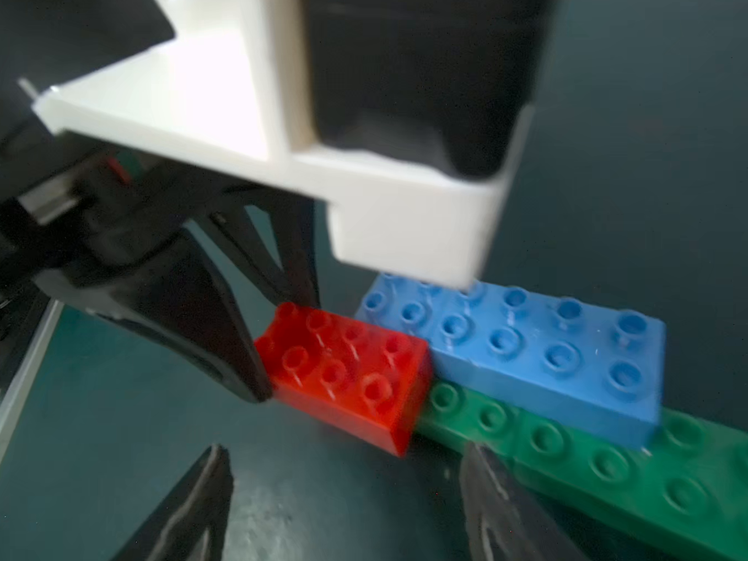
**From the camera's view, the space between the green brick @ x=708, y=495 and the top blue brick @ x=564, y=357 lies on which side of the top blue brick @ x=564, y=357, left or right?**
Right

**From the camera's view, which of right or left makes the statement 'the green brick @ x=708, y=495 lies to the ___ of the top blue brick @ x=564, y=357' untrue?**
Left

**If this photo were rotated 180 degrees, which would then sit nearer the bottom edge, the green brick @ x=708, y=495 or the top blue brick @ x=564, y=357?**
The top blue brick

